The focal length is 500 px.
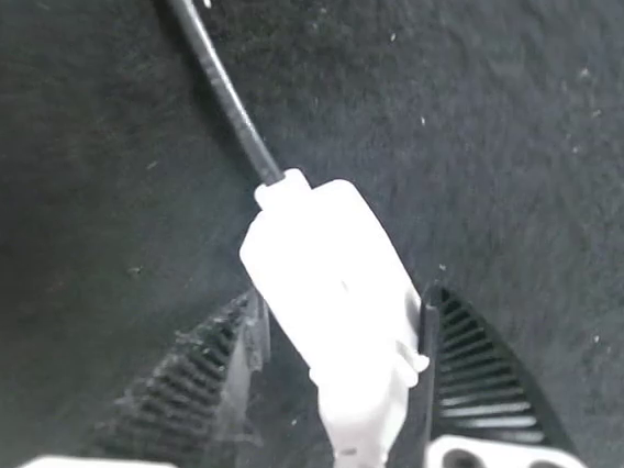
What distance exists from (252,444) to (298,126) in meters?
0.099

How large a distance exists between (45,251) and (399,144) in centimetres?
9.1

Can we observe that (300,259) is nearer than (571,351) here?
Yes

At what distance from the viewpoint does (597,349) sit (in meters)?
0.146

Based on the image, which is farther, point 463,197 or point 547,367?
point 547,367

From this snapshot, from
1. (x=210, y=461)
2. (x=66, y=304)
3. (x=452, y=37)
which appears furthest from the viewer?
(x=66, y=304)

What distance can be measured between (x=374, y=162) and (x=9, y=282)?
9.7 cm

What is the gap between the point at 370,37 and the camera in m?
0.108

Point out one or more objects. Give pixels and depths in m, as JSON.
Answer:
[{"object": "white plug", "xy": [327, 273], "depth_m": 0.113}]

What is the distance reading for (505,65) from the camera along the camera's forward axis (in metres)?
0.111

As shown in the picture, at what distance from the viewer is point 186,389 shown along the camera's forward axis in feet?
0.308

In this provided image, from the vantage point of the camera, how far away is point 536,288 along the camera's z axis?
136 mm

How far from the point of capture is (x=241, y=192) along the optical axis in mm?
121

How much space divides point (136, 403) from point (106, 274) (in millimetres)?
49

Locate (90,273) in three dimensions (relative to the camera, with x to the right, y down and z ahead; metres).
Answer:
(-0.056, 0.010, 0.128)

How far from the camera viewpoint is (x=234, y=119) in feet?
0.369

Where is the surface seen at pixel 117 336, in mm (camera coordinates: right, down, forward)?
(-53, 28, 136)

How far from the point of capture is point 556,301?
139 mm
